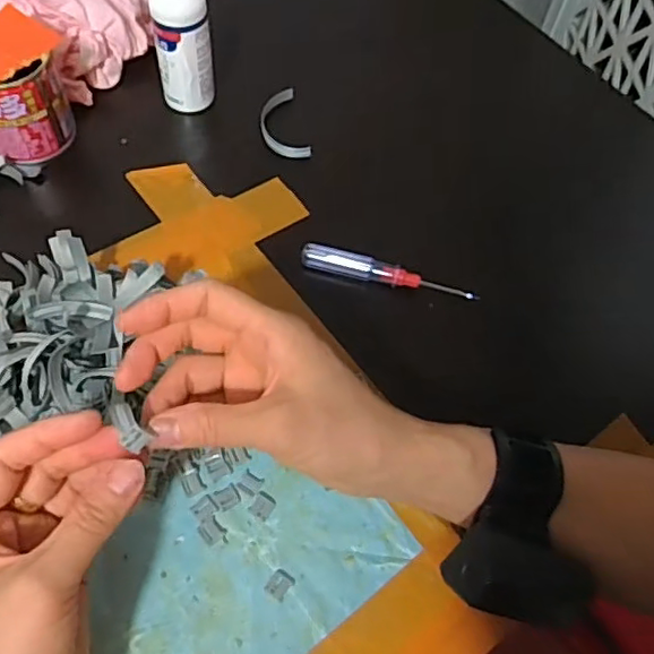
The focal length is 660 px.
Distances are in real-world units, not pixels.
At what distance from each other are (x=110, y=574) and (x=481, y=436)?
206mm

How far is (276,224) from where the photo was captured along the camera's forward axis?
1.530ft

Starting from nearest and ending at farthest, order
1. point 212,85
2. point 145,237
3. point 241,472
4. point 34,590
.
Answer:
point 34,590, point 241,472, point 145,237, point 212,85

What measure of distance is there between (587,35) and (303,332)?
2.476ft

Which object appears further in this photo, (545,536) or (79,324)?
(79,324)

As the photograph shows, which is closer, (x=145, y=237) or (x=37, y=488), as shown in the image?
(x=37, y=488)

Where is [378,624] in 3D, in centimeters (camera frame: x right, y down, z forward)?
(2.7, 15.7, 34.9)

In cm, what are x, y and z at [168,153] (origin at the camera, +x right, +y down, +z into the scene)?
(-13.1, -14.3, 54.6)

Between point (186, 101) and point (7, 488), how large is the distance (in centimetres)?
33.5

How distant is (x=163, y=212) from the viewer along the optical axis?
47.0cm

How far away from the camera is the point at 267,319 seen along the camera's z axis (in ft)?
1.01

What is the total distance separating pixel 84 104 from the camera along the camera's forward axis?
508mm

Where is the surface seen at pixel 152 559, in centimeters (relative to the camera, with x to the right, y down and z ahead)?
(-9.4, 12.5, 35.5)

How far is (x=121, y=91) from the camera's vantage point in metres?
0.53

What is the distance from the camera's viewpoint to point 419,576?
36.1 centimetres

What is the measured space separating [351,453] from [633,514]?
0.15 metres

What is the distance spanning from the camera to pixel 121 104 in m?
0.53

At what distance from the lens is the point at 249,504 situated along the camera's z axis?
1.222 feet

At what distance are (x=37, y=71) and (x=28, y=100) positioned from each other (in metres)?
0.02

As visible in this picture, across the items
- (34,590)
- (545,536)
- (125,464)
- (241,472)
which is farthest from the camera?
(241,472)

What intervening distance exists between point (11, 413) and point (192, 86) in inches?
10.73

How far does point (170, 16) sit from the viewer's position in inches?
17.77

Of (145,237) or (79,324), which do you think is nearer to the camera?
(79,324)
